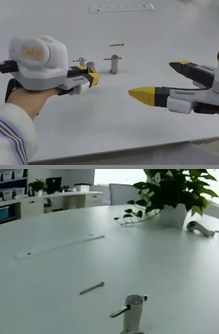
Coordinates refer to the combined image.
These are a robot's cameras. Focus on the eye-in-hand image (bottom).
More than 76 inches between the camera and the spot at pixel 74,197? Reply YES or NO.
YES

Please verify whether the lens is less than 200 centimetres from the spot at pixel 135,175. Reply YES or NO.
NO

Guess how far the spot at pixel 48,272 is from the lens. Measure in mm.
353 millimetres

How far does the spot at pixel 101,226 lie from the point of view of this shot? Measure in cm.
70.8 centimetres

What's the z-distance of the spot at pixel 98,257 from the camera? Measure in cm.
42.7 centimetres

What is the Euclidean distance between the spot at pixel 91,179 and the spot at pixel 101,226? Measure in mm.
4138 millimetres

